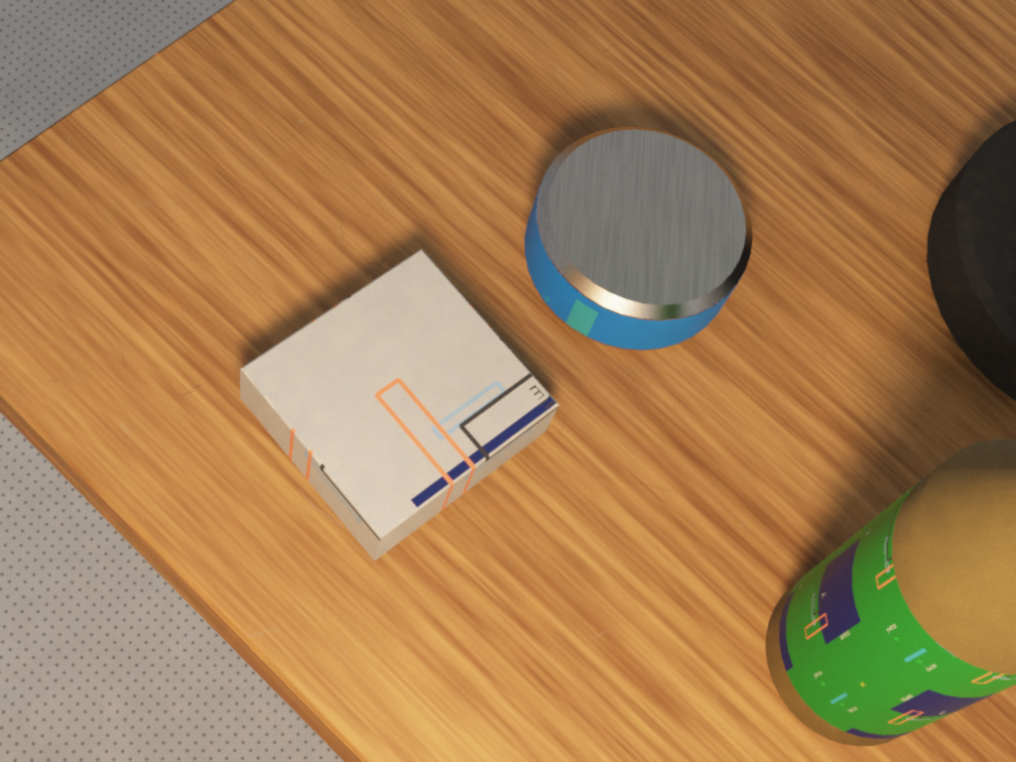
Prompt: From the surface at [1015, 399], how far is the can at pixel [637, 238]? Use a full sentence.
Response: The can at pixel [637, 238] lies at a distance from the surface at [1015, 399] of about 17.0 cm.

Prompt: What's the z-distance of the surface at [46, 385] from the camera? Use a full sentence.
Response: In this image, the depth of the surface at [46, 385] is roughly 51.9 cm.

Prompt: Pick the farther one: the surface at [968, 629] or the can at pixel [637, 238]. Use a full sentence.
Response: Checking the surface at [968, 629] against the can at pixel [637, 238], the farther from the camera turns out to be the can at pixel [637, 238].

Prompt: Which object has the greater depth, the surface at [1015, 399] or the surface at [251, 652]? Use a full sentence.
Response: Of the surface at [1015, 399] and the surface at [251, 652], the camera is farther from the surface at [1015, 399].

